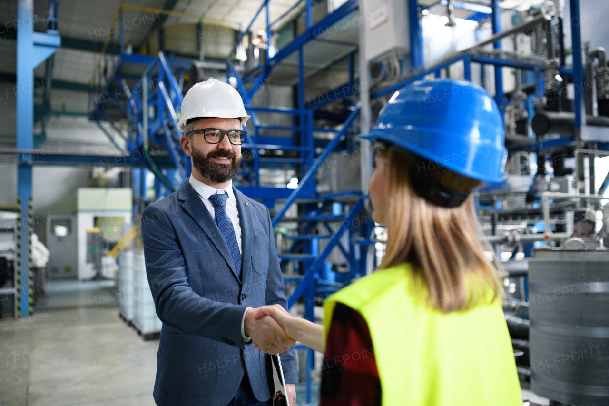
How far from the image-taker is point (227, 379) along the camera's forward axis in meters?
1.91

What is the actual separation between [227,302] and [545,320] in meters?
2.65

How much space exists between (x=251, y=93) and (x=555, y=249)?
6516mm

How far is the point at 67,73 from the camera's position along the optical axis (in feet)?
64.7

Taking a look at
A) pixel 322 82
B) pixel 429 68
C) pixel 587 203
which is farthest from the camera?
pixel 322 82

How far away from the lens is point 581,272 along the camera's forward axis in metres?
3.19

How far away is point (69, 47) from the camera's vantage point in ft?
52.2

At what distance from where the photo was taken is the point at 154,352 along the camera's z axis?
7586 millimetres

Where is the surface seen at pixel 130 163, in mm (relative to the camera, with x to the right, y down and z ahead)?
(-4553, -1031, 11867)

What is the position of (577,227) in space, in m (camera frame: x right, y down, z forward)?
(2.29, 0.21, 3.82)

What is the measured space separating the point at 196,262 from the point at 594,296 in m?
2.79

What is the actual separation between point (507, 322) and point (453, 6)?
398 centimetres

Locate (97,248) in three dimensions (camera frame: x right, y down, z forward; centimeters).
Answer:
(-898, 198, 1975)

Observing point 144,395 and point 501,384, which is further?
point 144,395

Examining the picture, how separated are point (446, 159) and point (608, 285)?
2930mm

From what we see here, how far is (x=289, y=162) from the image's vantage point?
8.47m

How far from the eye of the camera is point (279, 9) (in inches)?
594

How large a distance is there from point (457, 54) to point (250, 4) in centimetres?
1166

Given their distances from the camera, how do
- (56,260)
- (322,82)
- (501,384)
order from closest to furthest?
(501,384)
(322,82)
(56,260)

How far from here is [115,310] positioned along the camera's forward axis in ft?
39.5

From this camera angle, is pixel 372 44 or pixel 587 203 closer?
pixel 587 203

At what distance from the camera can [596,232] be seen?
3.85 metres

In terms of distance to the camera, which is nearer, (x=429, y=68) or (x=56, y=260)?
(x=429, y=68)
